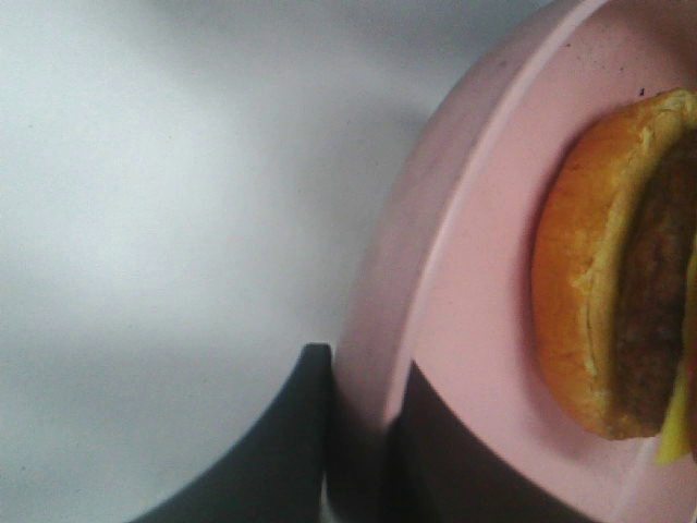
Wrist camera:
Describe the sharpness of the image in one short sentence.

The image is somewhat soft and slightly blurry, with little fine detail.

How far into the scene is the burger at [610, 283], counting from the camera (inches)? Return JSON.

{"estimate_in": 5.2}

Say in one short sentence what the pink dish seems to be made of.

The pink dish seems to be made of smooth plastic or glazed ceramic.

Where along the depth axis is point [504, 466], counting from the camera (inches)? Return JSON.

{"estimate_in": 2.9}

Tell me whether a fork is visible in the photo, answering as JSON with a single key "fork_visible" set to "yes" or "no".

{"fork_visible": "no"}

